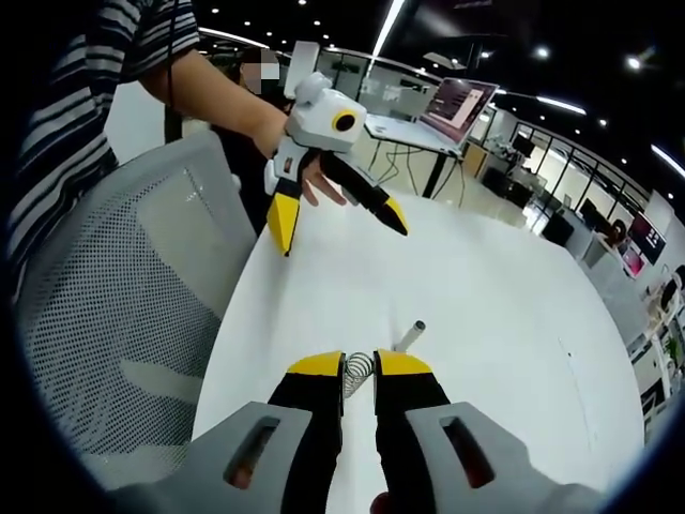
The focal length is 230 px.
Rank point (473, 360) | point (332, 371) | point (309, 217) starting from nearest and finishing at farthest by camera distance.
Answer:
point (332, 371), point (473, 360), point (309, 217)

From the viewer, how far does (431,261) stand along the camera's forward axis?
0.378m

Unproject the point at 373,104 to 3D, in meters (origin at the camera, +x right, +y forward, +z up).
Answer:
(0.536, 4.755, 3.747)

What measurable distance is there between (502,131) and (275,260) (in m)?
6.781

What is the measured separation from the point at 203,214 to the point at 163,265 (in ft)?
0.270

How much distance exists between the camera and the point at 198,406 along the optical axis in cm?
13.5

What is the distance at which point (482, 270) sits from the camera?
0.397 metres

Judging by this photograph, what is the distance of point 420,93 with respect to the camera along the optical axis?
14.808ft

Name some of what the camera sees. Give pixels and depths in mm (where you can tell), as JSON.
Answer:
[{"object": "pin", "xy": [407, 335], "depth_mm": 212}, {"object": "grey mesh chair", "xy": [119, 311]}]

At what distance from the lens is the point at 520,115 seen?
394.3cm

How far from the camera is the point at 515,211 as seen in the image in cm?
390.1

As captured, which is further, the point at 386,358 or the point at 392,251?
the point at 392,251

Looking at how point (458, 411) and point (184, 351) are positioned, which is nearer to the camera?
point (458, 411)

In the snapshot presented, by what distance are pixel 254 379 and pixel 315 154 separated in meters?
0.250

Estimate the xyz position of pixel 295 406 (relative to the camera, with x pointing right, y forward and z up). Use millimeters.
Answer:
(-18, 61, -50)

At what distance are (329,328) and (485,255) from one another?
393mm

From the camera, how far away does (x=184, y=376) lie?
16.1 centimetres

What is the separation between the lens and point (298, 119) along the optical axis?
0.648ft
